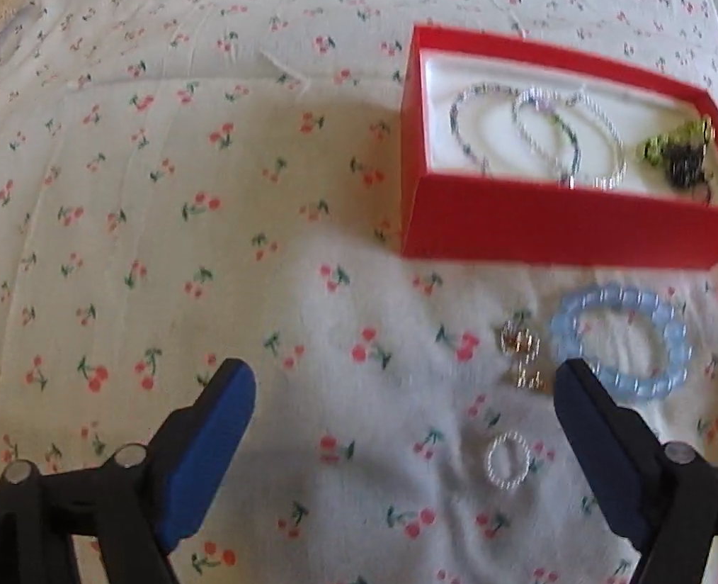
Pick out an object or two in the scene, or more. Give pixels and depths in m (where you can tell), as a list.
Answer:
- small white bead ring [505, 460]
- red jewelry box [568, 229]: 0.156 m
- light blue bead bracelet [622, 343]

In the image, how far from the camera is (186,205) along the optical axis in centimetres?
18.5

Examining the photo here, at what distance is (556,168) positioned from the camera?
0.160 m

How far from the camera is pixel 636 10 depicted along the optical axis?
10.91 inches

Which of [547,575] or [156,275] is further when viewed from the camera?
[156,275]

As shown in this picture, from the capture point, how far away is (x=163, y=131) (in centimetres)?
20.2

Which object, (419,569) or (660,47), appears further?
(660,47)

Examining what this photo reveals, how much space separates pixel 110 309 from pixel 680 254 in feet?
0.862

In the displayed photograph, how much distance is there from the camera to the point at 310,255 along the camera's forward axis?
17.2 cm

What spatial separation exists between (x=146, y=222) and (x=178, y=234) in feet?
0.064

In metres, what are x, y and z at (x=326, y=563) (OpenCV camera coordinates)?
(-0.013, 0.095, 0.131)

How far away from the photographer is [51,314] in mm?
168

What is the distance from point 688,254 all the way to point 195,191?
0.781 ft

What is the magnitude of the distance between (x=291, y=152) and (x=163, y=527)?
0.168 metres

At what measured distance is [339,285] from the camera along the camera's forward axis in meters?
0.170

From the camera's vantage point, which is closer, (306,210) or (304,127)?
(306,210)

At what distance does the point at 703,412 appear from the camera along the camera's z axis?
0.156 metres

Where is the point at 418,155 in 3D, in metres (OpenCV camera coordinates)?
(0.020, -0.047, 0.143)
